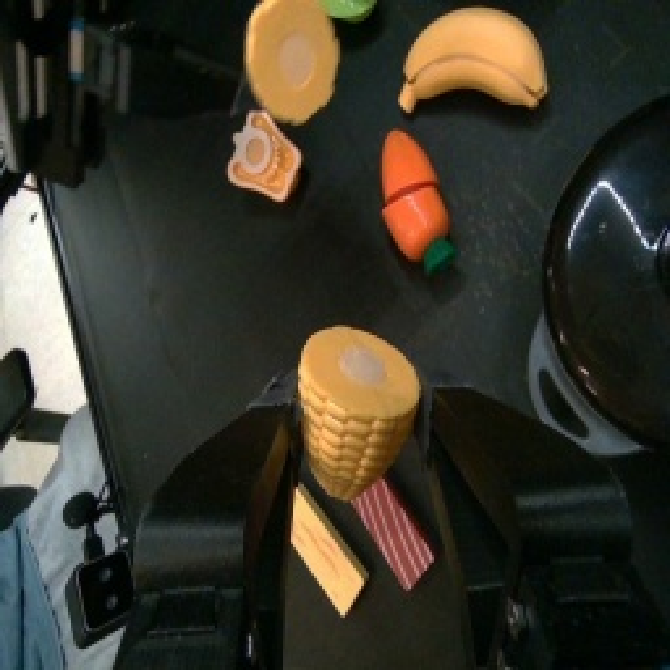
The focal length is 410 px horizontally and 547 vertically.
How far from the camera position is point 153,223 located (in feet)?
1.394

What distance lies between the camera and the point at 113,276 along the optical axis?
0.446 meters

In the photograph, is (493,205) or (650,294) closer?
(650,294)

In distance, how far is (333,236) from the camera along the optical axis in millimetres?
326

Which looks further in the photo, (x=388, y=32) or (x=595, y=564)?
(x=388, y=32)

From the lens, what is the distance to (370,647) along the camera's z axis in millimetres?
282

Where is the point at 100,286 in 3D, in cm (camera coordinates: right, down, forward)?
(-26.3, -3.9, 45.4)

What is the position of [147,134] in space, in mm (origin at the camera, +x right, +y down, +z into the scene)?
(-207, -162, 446)

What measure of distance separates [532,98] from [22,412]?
0.671 metres

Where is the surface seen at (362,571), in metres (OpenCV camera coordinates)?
(0.017, 0.123, 0.282)

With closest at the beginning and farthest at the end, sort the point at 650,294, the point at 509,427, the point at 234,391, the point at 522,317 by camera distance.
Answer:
the point at 509,427
the point at 650,294
the point at 522,317
the point at 234,391

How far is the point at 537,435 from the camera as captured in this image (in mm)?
88

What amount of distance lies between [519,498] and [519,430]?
21 millimetres

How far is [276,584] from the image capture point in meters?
0.103

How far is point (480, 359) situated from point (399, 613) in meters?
0.139

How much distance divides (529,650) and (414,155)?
0.245 m

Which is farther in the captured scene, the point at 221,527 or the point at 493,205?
the point at 493,205

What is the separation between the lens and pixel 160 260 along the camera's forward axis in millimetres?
414

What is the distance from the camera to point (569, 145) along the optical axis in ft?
0.842

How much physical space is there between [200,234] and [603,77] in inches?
13.06

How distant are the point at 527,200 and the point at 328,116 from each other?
16.7 centimetres

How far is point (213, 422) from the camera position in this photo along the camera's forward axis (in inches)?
14.21

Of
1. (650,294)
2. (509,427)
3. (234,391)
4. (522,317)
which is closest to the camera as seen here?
(509,427)
